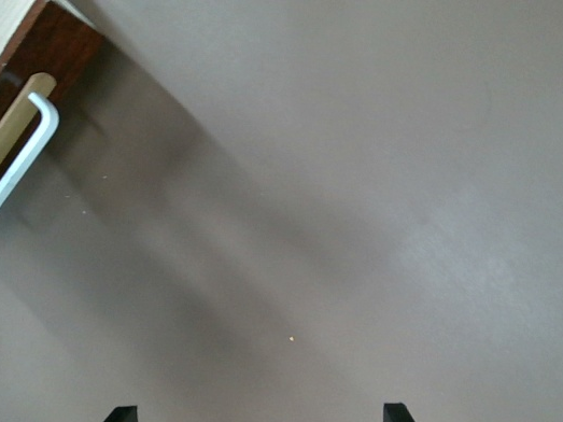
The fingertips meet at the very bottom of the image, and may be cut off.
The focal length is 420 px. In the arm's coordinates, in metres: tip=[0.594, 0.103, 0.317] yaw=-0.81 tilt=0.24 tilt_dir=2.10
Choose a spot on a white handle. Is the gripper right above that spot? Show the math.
White handle: at (47, 124)
Spot straight below the gripper: (342, 295)
Error right in the picture ≈ -0.260 m
Error up in the picture ≈ 0.175 m
Picture right, in the arm's axes = (cos(yaw), sin(yaw)) = (cos(-0.81), sin(-0.81)) = (0.689, -0.724)
Picture up, in the arm's axes = (-sin(yaw), cos(yaw)) = (0.724, 0.689)
Move = error right × picture right + error up × picture up = -0.260 × (0.689, -0.724) + 0.175 × (0.724, 0.689) = (-0.052, 0.309) m
New position = tip + move = (0.594, 0.103) + (-0.052, 0.309) = (0.542, 0.412) m
Distance to move = √((-0.052)² + 0.309²) = 0.313 m
Lined up (within 0.02 m)? 0.313 ≥ 0.02, so no
